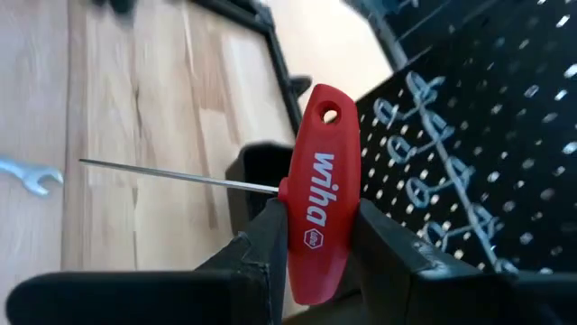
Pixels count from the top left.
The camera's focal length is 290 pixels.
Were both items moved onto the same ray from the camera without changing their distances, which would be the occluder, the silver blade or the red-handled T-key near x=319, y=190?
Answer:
The red-handled T-key
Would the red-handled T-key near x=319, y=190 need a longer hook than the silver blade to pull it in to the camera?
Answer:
No
